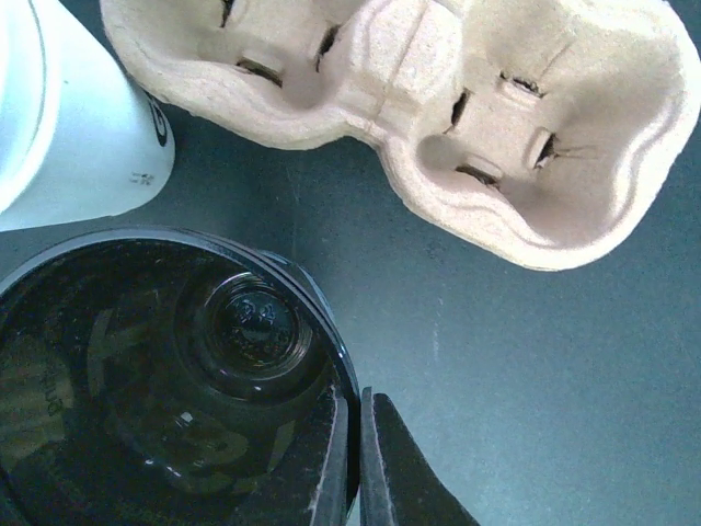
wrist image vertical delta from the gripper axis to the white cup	up by 4.9 cm
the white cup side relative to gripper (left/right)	left
